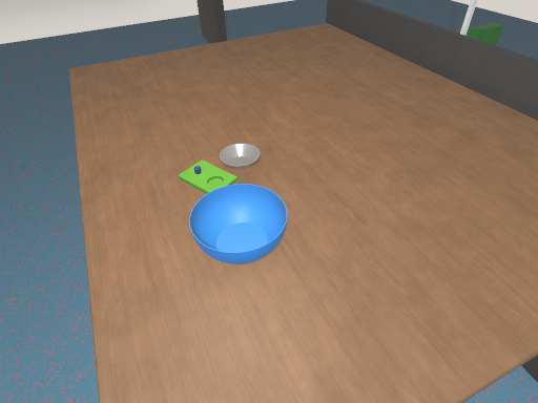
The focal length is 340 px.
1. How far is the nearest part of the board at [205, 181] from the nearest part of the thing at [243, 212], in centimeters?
approximately 6.6 centimetres
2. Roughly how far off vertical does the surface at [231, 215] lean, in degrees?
approximately 45°
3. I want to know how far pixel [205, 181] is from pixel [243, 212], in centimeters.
approximately 13.7 centimetres
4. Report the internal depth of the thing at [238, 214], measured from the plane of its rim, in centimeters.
approximately 6.6 centimetres
